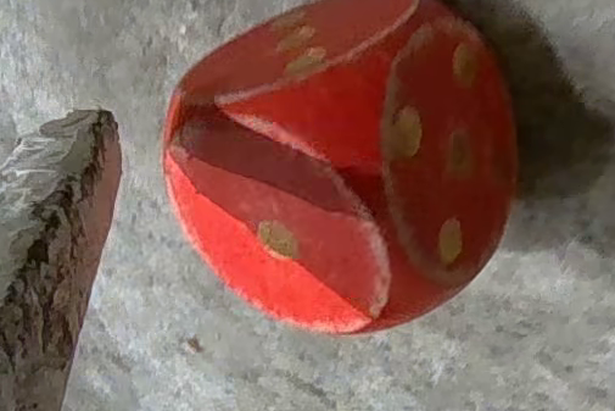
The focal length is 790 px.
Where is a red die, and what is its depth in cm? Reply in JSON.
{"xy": [336, 143], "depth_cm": 11.0}
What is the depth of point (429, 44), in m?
0.124
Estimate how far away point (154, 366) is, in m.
0.298
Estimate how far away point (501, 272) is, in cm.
18.1
